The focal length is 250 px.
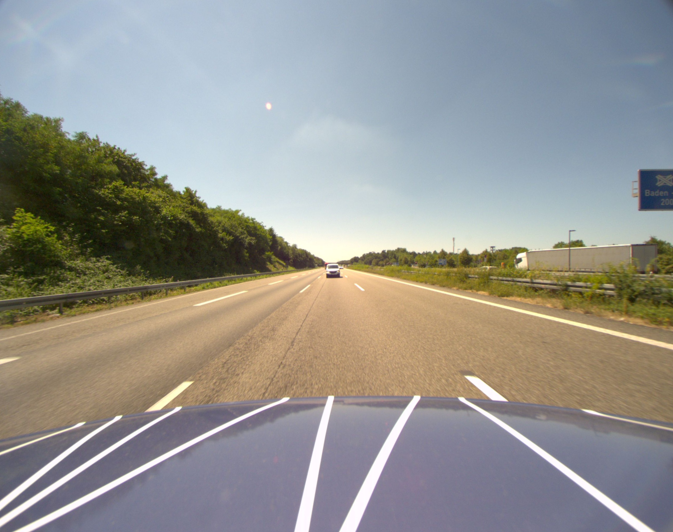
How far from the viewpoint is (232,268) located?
116 ft

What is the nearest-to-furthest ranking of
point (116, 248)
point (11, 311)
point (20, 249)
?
point (11, 311)
point (20, 249)
point (116, 248)

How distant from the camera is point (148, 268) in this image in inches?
752

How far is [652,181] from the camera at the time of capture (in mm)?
18785

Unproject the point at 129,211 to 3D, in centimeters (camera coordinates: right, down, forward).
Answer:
(-1557, -412, 1886)

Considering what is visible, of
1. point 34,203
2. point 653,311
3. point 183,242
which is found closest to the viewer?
point 653,311

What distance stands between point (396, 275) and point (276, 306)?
20.8 m

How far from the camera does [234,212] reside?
50325 mm

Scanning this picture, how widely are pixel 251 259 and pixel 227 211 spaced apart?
11545 mm

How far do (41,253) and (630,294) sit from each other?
22.4 m

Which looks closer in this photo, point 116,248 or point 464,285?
point 464,285

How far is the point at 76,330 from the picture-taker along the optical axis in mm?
7106

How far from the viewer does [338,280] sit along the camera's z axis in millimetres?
26240

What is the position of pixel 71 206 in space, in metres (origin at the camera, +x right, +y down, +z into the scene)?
(-18.10, -4.04, 17.02)

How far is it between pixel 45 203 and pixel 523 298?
27361mm

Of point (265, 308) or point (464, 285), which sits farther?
point (464, 285)

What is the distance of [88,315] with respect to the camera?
31.0 feet

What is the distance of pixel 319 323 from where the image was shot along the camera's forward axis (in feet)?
24.1

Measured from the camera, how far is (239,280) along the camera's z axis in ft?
91.5

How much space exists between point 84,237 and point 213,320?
16.5 meters

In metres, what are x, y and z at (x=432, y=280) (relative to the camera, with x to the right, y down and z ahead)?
(7.47, 1.15, 19.99)

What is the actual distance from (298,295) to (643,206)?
25400mm

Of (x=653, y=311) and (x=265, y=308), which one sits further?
(x=265, y=308)
